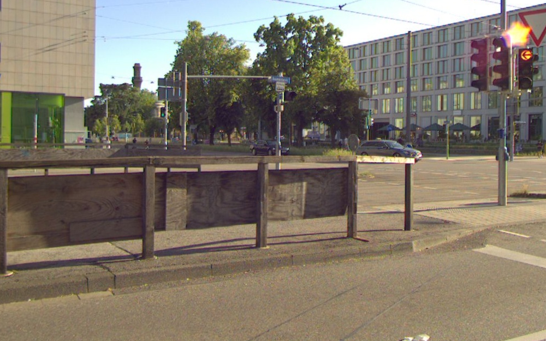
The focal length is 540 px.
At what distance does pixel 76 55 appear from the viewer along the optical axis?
37758 mm

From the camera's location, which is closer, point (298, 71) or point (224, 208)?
point (224, 208)

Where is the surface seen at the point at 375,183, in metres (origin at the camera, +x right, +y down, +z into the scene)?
(3.06, 0.35, 16.16)

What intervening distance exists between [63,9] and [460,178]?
99.8ft

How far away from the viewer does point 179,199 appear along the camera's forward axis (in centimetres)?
597

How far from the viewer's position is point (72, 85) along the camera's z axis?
124ft

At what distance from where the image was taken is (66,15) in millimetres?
37229

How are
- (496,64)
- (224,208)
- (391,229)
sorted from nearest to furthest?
(224,208)
(391,229)
(496,64)

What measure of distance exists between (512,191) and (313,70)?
4772cm

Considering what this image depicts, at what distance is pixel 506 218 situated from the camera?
9493 mm

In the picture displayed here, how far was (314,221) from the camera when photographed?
28.1 ft

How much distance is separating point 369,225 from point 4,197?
5030mm

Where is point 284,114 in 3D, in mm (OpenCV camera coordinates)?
(1465, -7174, 70838)

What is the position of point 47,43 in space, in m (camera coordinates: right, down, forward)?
(-15.80, -8.49, 36.65)

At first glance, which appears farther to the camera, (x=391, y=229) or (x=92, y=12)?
(x=92, y=12)

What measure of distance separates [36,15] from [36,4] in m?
0.74

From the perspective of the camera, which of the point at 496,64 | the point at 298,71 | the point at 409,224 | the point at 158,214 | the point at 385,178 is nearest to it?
the point at 158,214

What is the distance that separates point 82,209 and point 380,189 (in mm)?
10302

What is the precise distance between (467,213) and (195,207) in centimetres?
582

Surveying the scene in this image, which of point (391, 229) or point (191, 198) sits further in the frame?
point (391, 229)

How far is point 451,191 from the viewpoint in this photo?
14.1 meters

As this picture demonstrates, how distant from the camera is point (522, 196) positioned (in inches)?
494

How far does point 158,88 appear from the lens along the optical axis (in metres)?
34.2
